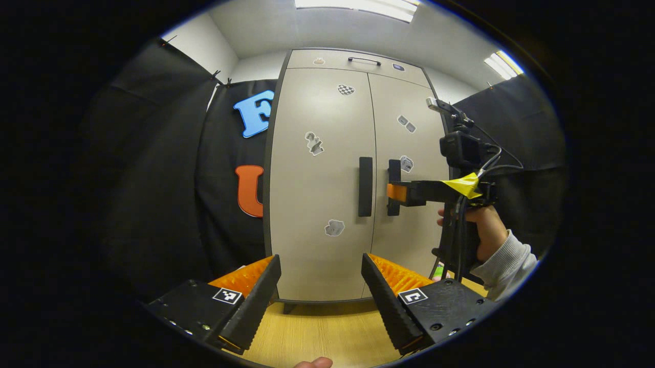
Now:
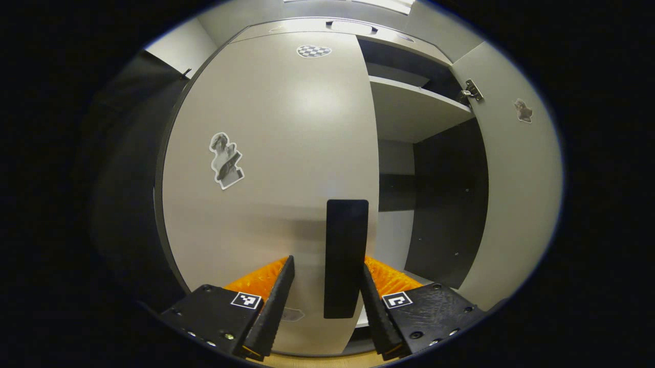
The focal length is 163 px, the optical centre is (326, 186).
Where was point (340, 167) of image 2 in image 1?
[361, 149]
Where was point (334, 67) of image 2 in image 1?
[357, 103]
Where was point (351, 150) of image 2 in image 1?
[365, 142]
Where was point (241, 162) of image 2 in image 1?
[322, 145]
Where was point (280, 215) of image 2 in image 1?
[339, 166]
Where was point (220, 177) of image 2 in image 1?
[312, 150]
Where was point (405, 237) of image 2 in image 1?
hidden
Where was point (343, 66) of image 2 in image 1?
[361, 102]
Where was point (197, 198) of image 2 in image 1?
[298, 159]
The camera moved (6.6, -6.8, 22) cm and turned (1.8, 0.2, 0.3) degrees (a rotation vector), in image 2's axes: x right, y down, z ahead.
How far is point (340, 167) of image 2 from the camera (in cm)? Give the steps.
In image 1: (361, 149)
Lens distortion: too large to triangulate
Depth by eye ≈ 13.8 cm
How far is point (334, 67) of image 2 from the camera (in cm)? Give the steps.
In image 1: (357, 103)
Lens distortion: too large to triangulate
Depth by eye ≈ 14.3 cm
